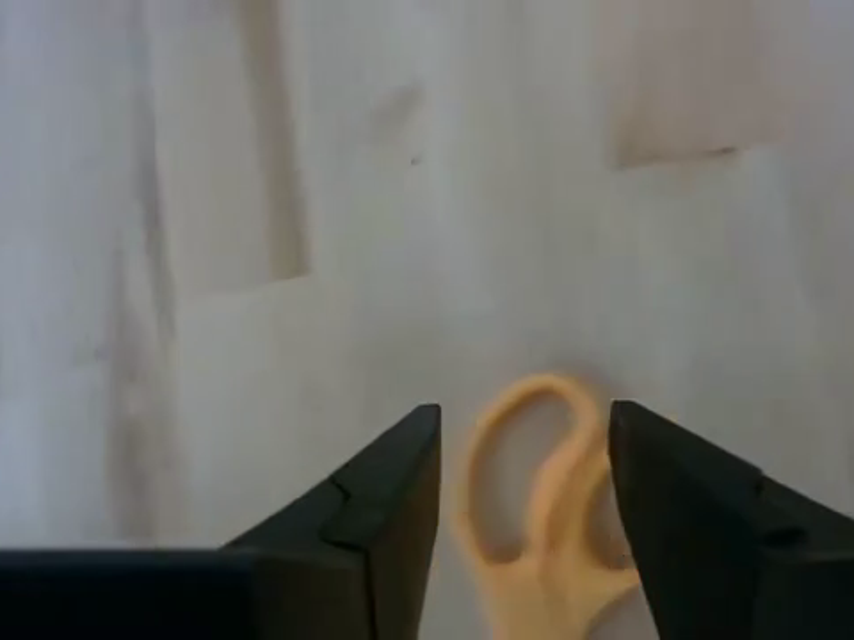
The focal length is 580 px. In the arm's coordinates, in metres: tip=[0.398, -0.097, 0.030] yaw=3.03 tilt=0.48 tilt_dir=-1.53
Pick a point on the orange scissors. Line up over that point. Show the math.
Orange scissors: pixel (541, 507)
Going straight down, the gripper lands at: (525, 418)
Offset right in the image: about 0.003 m
Offset up in the image: about -0.022 m
Image right, in the arm's axes = (cos(yaw), sin(yaw)) = (cos(3.03), sin(3.03)) = (-0.994, 0.111)
Image up, in the arm's axes = (-sin(yaw), cos(yaw)) = (-0.111, -0.994)
Move = offset right * image right + offset up * image up = 0.003 * (-0.994, 0.111) + (-0.022) * (-0.111, -0.994) = (-0.001, 0.022) m
New position = tip + move = (0.398, -0.097) + (-0.001, 0.022) = (0.397, -0.075) m
Distance to move = sqrt((-0.001)^2 + 0.022^2) = 0.022 m
Lined up already (within 0.02 m)? 0.022 >= 0.02, so no
